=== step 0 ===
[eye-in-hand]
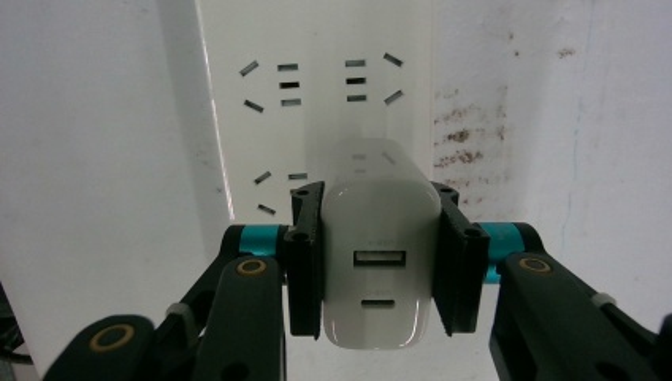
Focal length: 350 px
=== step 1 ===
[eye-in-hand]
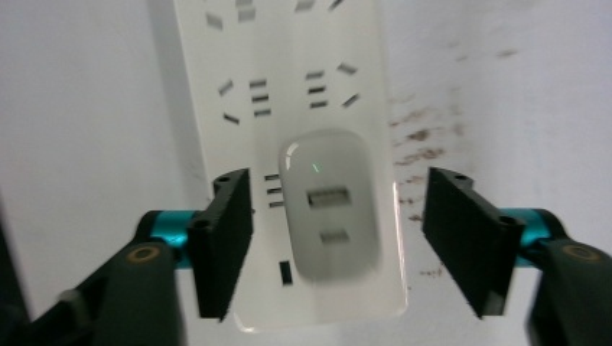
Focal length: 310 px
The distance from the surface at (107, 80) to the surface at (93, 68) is 0.009 m.
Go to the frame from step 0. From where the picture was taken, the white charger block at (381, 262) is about 0.090 m away.
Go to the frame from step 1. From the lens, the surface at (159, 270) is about 0.060 m away.
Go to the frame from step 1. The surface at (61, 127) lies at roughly 0.167 m from the camera.
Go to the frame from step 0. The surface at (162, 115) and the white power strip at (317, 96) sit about 0.072 m from each other.
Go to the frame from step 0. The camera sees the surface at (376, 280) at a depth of 0.091 m.
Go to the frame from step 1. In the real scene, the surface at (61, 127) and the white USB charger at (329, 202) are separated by 0.149 m, point to point.
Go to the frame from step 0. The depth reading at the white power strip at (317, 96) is 0.155 m.
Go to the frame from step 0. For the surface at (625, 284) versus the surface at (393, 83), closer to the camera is the surface at (393, 83).
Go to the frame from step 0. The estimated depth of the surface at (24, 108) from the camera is 0.155 m.
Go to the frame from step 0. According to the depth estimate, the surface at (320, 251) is 0.089 m from the camera.
